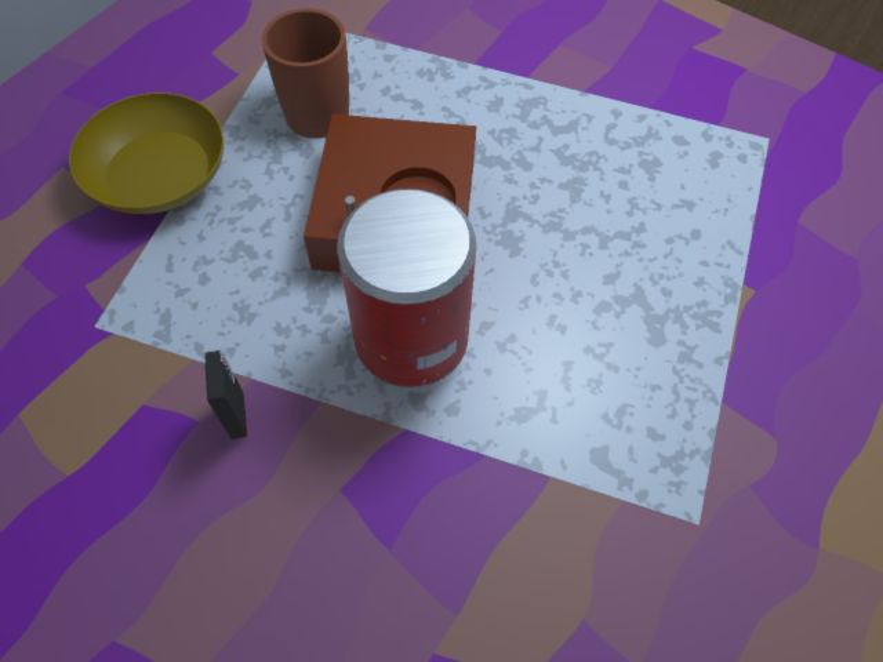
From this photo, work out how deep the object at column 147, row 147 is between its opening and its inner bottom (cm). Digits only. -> 2.3
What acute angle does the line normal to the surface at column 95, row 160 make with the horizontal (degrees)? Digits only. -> 44
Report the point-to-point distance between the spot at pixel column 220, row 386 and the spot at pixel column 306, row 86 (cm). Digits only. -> 23.2
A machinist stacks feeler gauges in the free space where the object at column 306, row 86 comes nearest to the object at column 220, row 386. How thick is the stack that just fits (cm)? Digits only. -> 20.8
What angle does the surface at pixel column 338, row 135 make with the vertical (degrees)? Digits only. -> 90
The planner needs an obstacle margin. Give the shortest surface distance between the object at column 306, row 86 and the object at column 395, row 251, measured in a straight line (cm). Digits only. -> 14.4
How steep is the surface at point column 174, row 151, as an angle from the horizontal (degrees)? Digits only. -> 0
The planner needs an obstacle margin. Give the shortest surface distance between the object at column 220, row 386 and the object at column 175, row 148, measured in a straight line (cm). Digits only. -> 13.7
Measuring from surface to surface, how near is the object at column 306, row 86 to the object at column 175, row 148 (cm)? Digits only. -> 4.7
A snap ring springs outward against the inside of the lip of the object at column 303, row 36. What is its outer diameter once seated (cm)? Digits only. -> 5.1
